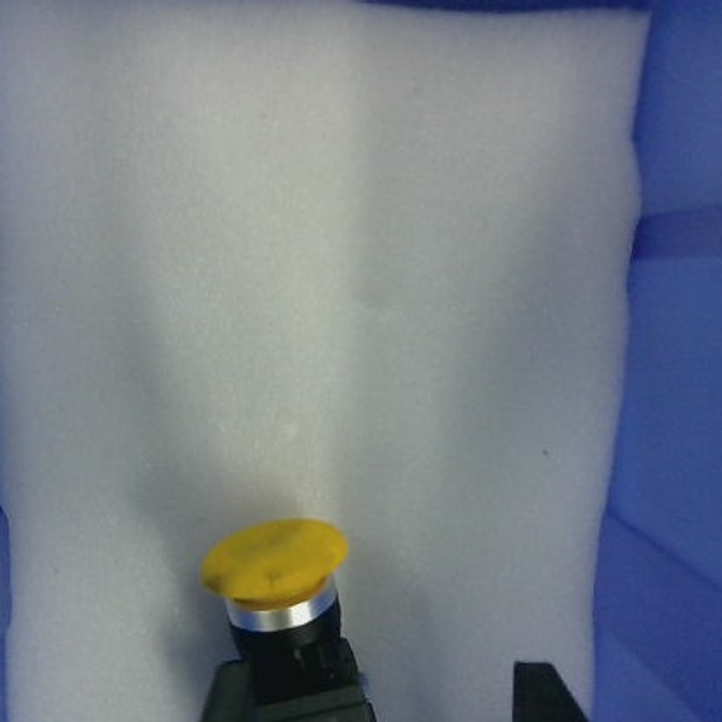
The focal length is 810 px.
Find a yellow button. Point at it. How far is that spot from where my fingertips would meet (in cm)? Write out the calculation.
Where the fingertips would meet: at (382, 707), depth ~ 16.0 cm
Yellow button: at (271, 564), depth ~ 20.4 cm
Forward = object depth - fingertip depth = 20.4 - 16.0 = 4.4 cm
Right of the fingertips ~ -2.5 cm
Down from the fingertips ~ -2.0 cm
Straight-line distance = sqrt(forward**2 + right**2 + down**2) = sqrt(4.4**2 + (-2.5)**2 + (-2.0)**2) = 5.4 cm
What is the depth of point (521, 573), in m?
0.240
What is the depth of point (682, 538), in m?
0.201
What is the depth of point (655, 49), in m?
0.211
